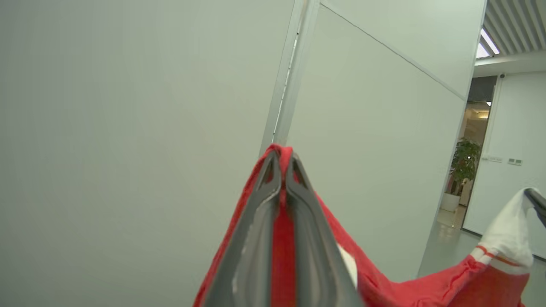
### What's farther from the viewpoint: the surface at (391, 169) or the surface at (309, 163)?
The surface at (391, 169).

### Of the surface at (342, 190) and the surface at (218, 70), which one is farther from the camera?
The surface at (342, 190).

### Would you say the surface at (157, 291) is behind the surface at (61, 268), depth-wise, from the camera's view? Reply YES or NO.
YES.

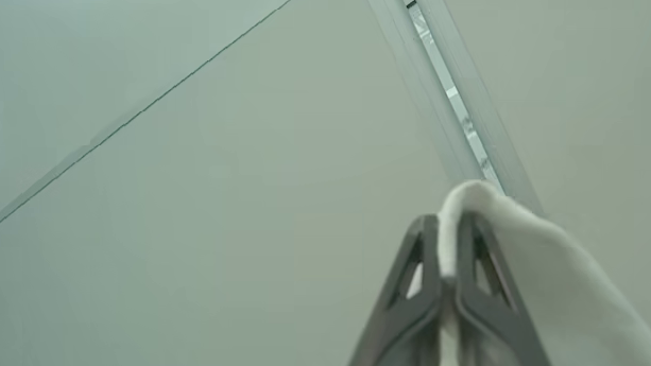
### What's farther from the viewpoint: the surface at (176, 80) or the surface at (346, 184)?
The surface at (176, 80).

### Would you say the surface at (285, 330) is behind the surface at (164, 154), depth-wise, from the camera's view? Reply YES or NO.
NO.

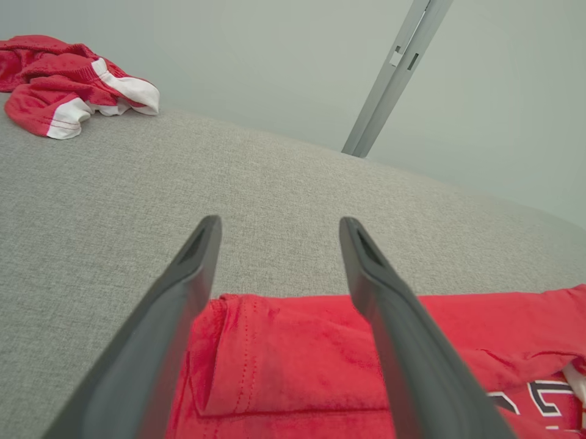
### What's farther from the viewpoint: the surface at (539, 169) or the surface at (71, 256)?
The surface at (539, 169).

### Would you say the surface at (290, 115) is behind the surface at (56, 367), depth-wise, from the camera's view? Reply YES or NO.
YES.

